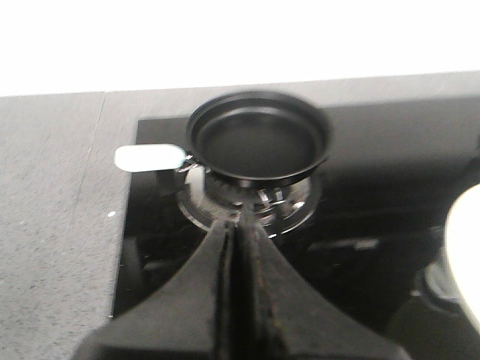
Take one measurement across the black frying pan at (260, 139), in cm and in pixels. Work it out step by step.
Real size ~ 15.5 cm
Edge pixels: (187, 139), (329, 139)
Size in pixels = 329 - 187 = 142 px
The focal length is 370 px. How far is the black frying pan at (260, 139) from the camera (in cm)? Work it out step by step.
Depth = focal length * real size / size in pixels = 370 * 15.5 / 142 = 40.4 cm
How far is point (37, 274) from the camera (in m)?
0.368
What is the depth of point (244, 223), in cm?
11.9
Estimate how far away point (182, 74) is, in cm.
64.7
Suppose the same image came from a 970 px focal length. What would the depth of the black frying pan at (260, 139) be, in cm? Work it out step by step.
Depth = focal length * real size / size in pixels = 970 * 15.5 / 142 = 105.9 cm
